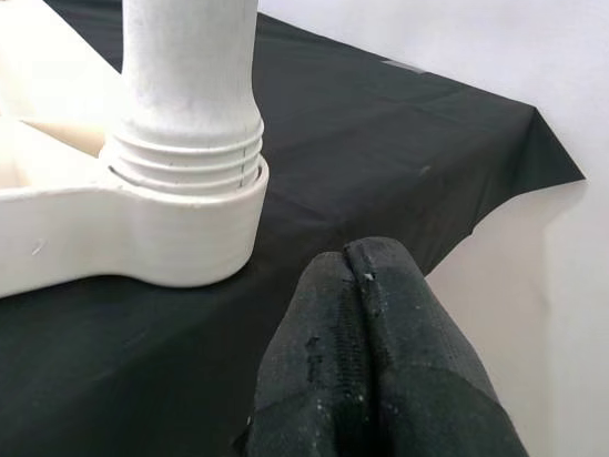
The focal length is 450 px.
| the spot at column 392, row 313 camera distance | 7 centimetres. |
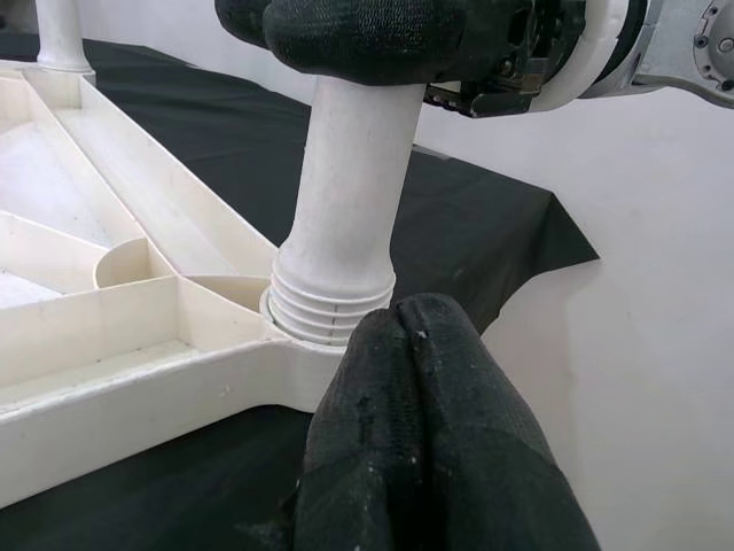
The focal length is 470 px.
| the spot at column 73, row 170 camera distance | 35 centimetres. |
